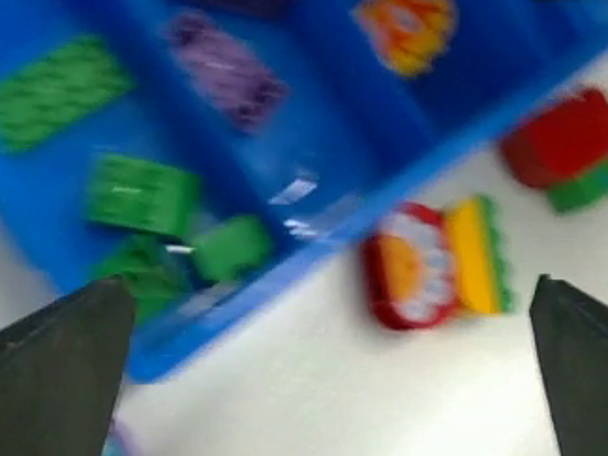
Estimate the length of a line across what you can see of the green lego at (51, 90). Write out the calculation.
Real span ≈ 3.3 cm
Opposite edges: (35, 62), (70, 122)
Span in the image = √((70 − 35)² + (122 − 62)²) = 69 px
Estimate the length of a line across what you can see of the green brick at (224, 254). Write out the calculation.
Real span ≈ 3.5 cm
Opposite edges: (197, 268), (267, 232)
Span in the image = √((267 − 197)² + (268 − 232)²) = 79 px
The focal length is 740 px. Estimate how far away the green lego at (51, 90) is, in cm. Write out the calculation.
Depth = focal length × real span ÷ span in the image = 740 × 3.3 ÷ 69 = 35.4 cm
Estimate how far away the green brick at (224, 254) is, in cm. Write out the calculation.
Depth = focal length × real span ÷ span in the image = 740 × 3.5 ÷ 79 = 32.8 cm
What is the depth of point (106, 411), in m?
0.14
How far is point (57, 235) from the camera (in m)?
0.33
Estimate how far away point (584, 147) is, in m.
0.41
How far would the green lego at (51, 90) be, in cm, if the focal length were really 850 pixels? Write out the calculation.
Depth = focal length × real span ÷ span in the image = 850 × 3.3 ÷ 69 = 40.7 cm
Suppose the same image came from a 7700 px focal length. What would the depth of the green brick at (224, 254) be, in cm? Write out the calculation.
Depth = focal length × real span ÷ span in the image = 7700 × 3.5 ÷ 79 = 341.1 cm
